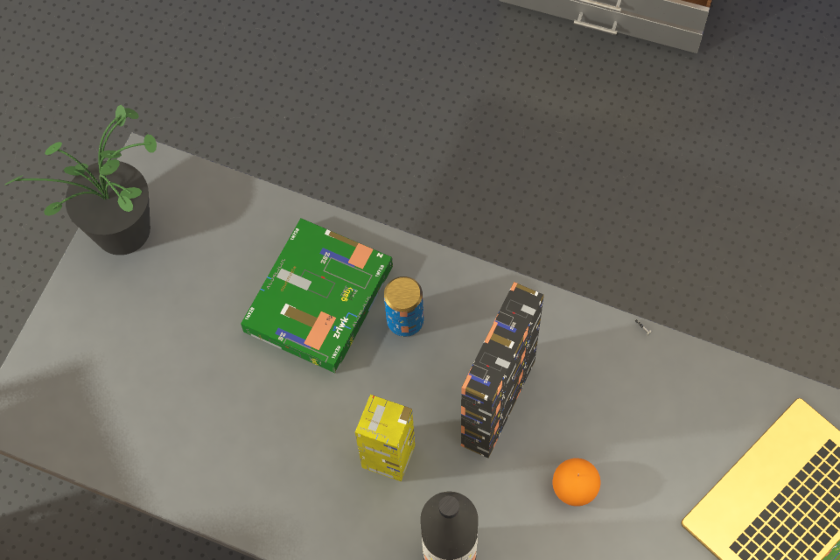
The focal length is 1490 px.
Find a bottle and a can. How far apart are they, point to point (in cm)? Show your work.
Bottle: at (449, 528), depth ≈ 221.6 cm
Can: at (403, 306), depth ≈ 252.5 cm
Offset in the image plane ≈ 33.2 cm
Depth offset = 252.5 − 221.6 = 30.9 cm
Distance = √(offset in the image plane² + depth offset²) = √(33.2² + 30.9²) = 45.4 cm
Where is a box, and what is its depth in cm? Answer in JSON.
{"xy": [385, 437], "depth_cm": 235.4}
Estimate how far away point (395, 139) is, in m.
3.54
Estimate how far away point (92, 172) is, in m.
2.63
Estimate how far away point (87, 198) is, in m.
2.61
